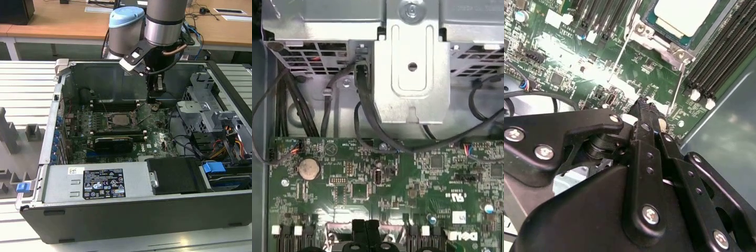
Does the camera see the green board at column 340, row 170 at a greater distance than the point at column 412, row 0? yes
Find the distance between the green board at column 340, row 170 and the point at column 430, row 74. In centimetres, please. 12.4 centimetres
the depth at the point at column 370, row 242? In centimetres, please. 12.1 centimetres
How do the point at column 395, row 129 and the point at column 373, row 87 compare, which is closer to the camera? the point at column 373, row 87
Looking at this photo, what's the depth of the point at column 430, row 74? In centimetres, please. 15.8 centimetres
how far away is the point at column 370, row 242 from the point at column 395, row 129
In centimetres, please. 14.3 centimetres
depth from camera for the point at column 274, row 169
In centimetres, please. 22.3 centimetres
